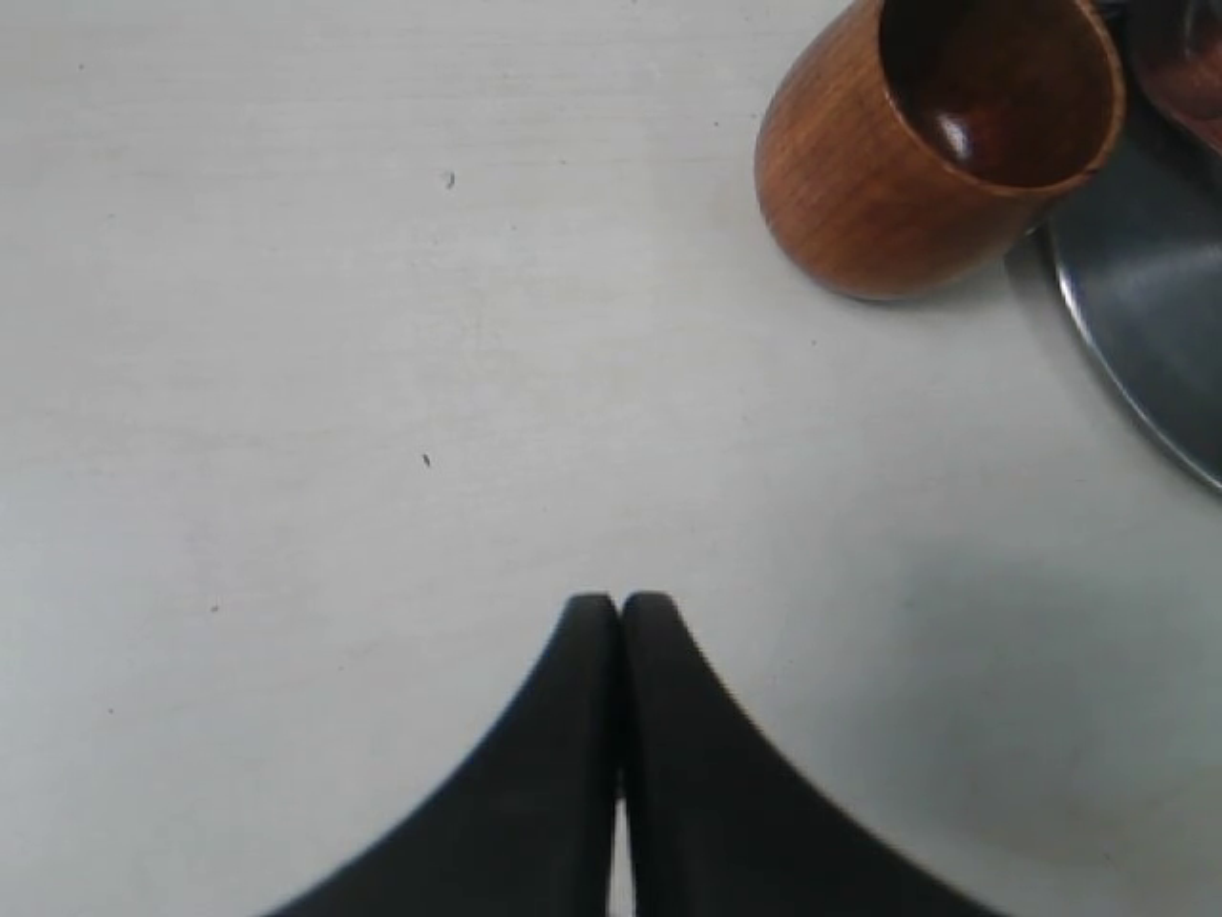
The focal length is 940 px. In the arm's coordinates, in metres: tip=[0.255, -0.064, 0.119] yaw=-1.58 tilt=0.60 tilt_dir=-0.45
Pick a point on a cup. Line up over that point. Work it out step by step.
Cup: at (905, 170)
Where the gripper would land: (479, 626)
Error right in the image ~ 0.084 m
Error up in the image ~ 0.102 m
Image right, in the arm's axes = (cos(yaw), sin(yaw)) = (cos(-1.58), sin(-1.58)) = (-0.009, -1.000)
Image up, in the arm's axes = (-sin(yaw), cos(yaw)) = (1.000, -0.009)
Move = error right * image right + error up * image up = 0.084 * (-0.009, -1.000) + 0.102 * (1.000, -0.009) = (0.101, -0.085) m
Goal = tip + move = (0.255, -0.064) + (0.101, -0.085) = (0.356, -0.149) m
Length of the move = sqrt(0.101**2 + (-0.085)**2) = 0.132 m
Lined up to begin with (within 0.02 m)? 0.132 >= 0.02, so no
